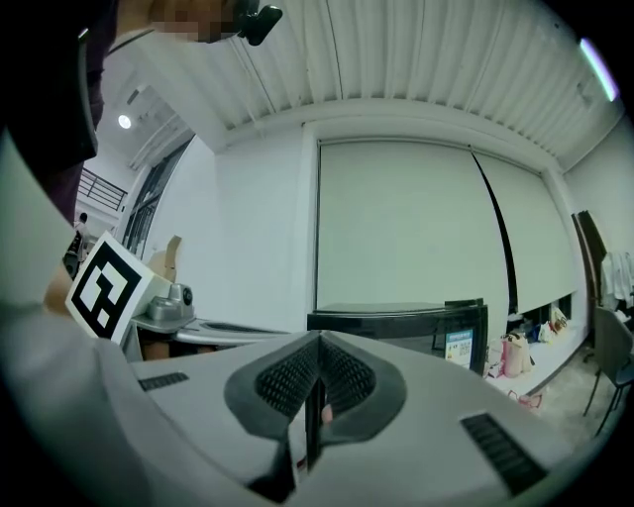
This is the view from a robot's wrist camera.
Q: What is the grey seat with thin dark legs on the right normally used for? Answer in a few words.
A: Sitting on
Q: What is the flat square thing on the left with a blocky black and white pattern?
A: It is a fiducial marker, a printed code that cameras can track.
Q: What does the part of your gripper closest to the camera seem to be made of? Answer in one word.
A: Plastic
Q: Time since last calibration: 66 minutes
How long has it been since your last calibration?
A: It has been 66 minutes since my last calibration.
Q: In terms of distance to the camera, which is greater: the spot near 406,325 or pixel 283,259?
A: Pixel 283,259.
